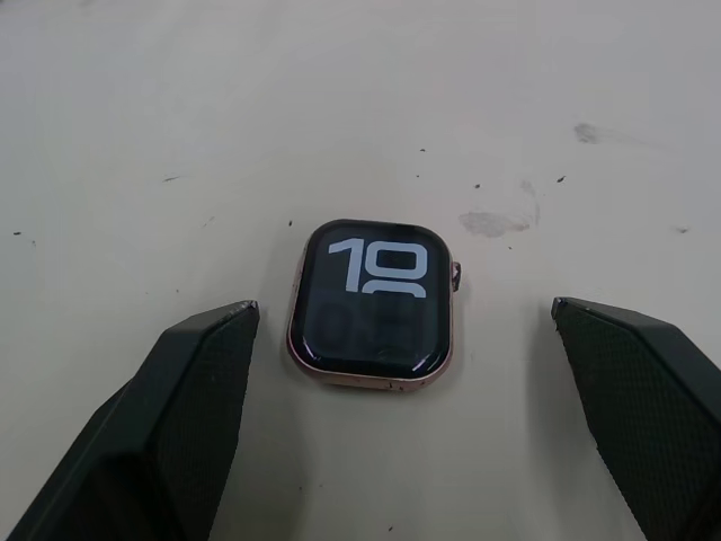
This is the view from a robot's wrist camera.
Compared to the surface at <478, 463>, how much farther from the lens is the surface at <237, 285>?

My estimate is 0.020 m.

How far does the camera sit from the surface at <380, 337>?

0.092 m, roughly.

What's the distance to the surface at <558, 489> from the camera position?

Roughly 0.086 m from the viewpoint.

